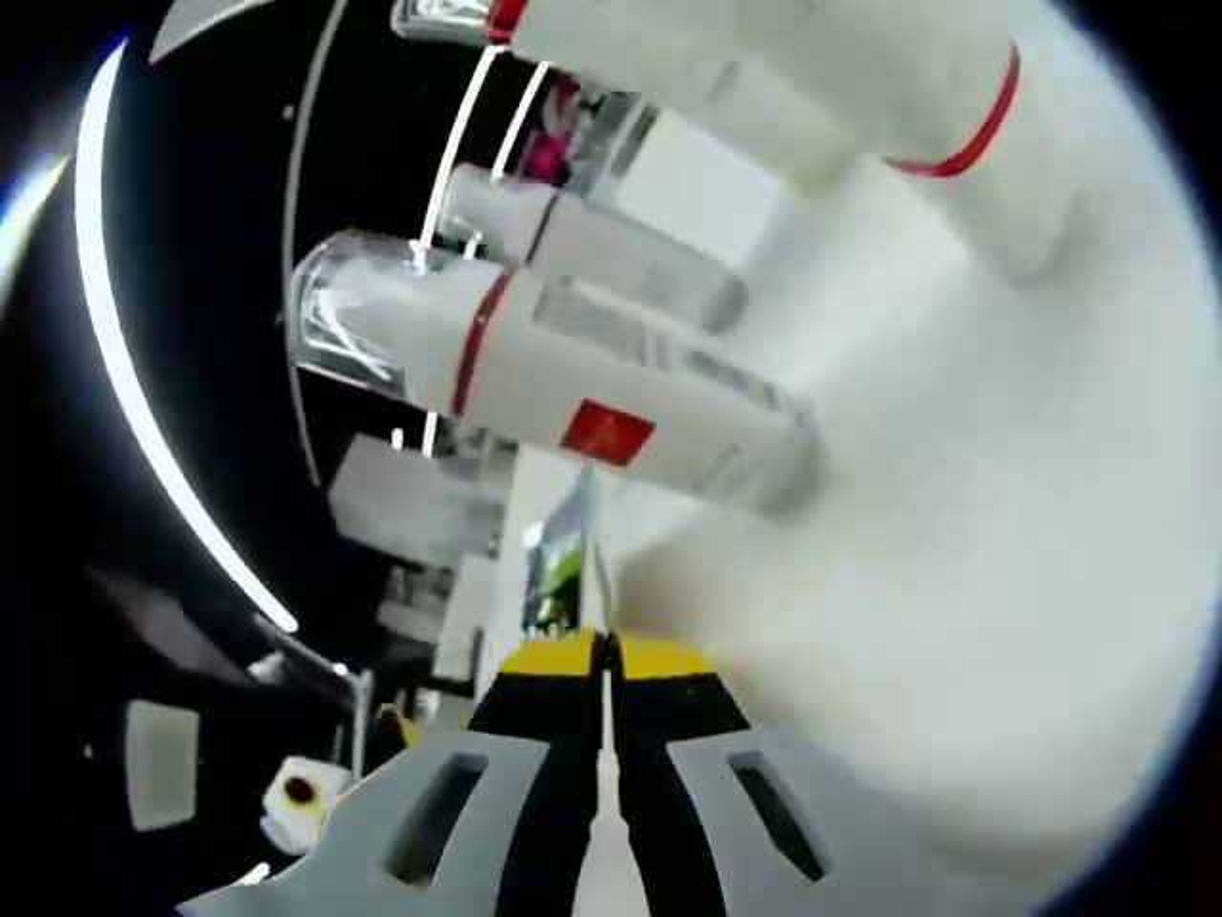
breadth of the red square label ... 0.6 inches
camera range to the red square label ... 3.1 inches
